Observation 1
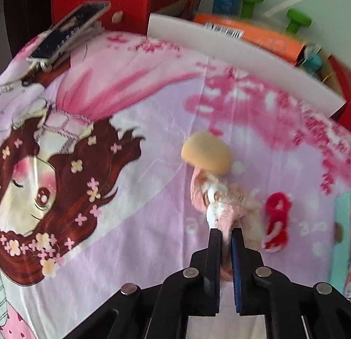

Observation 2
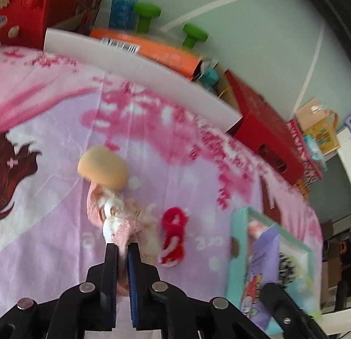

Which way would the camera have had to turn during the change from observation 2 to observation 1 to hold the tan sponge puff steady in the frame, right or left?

Right

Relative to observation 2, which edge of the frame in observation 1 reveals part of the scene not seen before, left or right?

Left

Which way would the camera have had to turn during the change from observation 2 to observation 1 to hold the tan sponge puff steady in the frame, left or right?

Right

